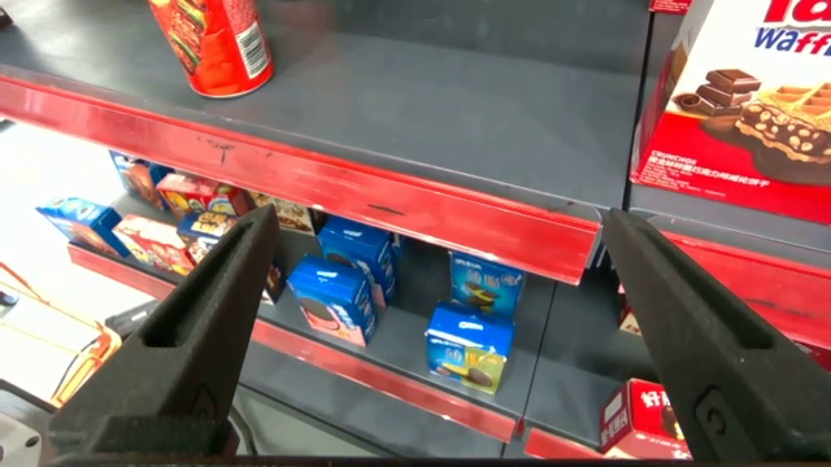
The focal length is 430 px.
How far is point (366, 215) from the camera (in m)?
0.288
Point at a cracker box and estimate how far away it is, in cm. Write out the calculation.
Position in the image: (469, 336)
Opposite edges: (426, 332), (507, 359)
Apparent size = √((507 − 426)² + (359 − 332)²) = 85 px
True size ≈ 9.8 cm
Depth = focal length × true size / apparent size = 430 × 9.8 / 85 = 49.6 cm
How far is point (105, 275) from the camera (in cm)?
81.4
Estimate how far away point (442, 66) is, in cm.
33.7
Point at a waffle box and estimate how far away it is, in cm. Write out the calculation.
Position in the image: (330, 286)
Opposite edges: (288, 282), (375, 313)
Apparent size = √((375 − 288)² + (313 − 282)²) = 92 px
True size ≈ 13.0 cm
Depth = focal length × true size / apparent size = 430 × 13.0 / 92 = 60.8 cm
